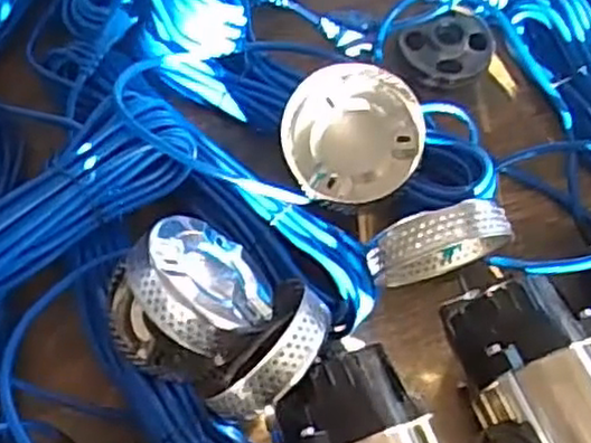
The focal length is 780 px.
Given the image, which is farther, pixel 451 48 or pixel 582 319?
pixel 451 48

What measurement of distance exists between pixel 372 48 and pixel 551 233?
9.24 inches

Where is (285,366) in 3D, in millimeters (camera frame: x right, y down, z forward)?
(-6, 92, 492)

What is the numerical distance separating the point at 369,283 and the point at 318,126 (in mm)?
133

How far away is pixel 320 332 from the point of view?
0.510 meters

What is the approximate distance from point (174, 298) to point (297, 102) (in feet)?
0.652

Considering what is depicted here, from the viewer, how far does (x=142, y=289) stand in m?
0.505

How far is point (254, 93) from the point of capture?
69.8 cm

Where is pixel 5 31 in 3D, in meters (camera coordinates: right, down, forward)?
(-0.267, -0.174, 0.720)

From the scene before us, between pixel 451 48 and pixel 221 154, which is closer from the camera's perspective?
pixel 221 154

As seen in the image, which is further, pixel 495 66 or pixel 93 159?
pixel 495 66

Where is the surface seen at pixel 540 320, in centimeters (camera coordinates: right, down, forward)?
(16.5, 6.7, 52.0)

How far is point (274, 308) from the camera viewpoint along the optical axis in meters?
0.555

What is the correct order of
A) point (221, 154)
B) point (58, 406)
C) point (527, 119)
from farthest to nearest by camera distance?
1. point (527, 119)
2. point (221, 154)
3. point (58, 406)

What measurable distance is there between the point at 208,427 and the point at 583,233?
346mm

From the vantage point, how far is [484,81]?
0.732 meters

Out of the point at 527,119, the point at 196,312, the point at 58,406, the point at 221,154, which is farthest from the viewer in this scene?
the point at 527,119

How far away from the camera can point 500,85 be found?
72.8 centimetres

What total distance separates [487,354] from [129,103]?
0.324m

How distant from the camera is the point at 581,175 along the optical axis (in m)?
0.679

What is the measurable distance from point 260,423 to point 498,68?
1.304 ft

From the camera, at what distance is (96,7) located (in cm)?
72.1

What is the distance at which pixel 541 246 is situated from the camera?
66.8cm
